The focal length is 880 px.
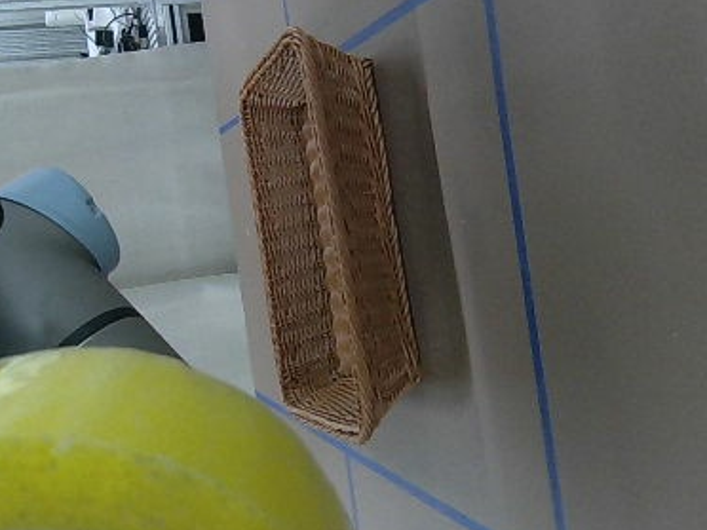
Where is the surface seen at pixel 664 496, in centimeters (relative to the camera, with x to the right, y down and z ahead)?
(15.7, 11.8, 47.2)

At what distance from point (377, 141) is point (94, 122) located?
3.893ft

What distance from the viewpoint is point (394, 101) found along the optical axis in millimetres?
697

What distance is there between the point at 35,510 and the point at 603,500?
444 millimetres

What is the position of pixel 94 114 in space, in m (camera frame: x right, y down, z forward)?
(-0.532, -0.309, 1.750)

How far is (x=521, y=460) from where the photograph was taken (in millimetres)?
601

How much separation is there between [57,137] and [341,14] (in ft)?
3.67

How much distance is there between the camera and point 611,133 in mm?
464

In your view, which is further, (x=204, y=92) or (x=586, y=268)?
(x=204, y=92)

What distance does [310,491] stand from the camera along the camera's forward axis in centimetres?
16.5

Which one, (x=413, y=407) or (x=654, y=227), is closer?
(x=654, y=227)

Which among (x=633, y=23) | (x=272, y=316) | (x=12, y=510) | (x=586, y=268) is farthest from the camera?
(x=272, y=316)

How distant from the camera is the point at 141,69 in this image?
1782 mm

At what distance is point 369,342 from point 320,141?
160 mm

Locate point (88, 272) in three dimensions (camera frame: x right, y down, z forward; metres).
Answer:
(-0.141, 0.004, 0.455)

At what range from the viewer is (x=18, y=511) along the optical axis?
133 mm

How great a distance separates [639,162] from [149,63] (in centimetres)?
150.0

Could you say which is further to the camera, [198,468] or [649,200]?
[649,200]

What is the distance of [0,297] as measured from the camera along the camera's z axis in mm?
423

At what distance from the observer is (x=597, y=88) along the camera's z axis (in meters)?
0.47

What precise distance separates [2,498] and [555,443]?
18.41 inches

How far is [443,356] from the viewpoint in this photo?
687 millimetres

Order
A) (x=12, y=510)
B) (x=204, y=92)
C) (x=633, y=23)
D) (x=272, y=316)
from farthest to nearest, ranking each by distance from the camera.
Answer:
1. (x=204, y=92)
2. (x=272, y=316)
3. (x=633, y=23)
4. (x=12, y=510)
